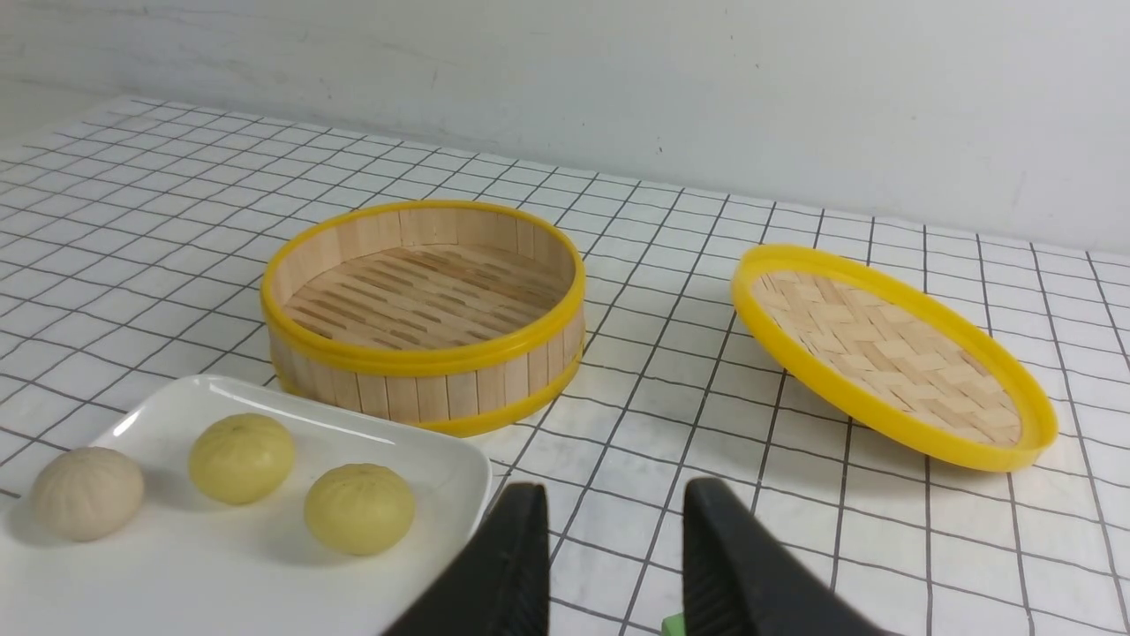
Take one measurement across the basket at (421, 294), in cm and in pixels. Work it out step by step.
Actual size ≈ 20.4 cm
Opposite edges: (265, 318), (583, 318)
Size in pixels = 583 - 265 = 318 px
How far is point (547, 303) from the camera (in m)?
0.590
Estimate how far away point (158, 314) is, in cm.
62.8
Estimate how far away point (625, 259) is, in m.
0.717
